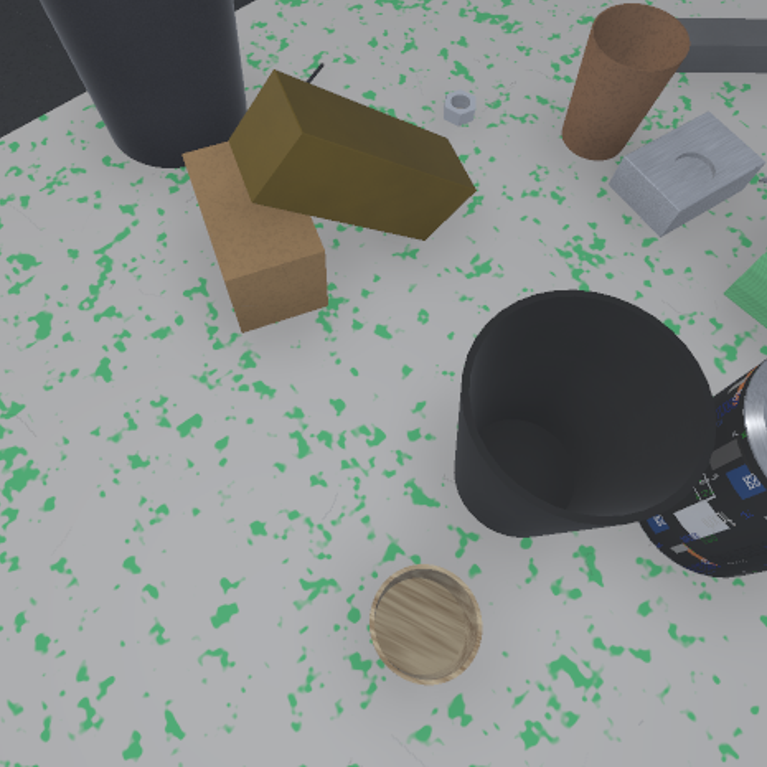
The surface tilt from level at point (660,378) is 83 degrees.
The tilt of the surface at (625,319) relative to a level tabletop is 82 degrees.
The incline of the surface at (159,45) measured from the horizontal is 88 degrees.
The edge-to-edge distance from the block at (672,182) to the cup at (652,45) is 1.3 cm.
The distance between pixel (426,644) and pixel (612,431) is 12.8 cm.
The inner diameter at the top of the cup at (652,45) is 5.0 cm.
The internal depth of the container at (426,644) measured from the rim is 2.7 cm.
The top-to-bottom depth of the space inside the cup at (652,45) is 7.0 cm.
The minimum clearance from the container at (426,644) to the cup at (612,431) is 3.0 cm.
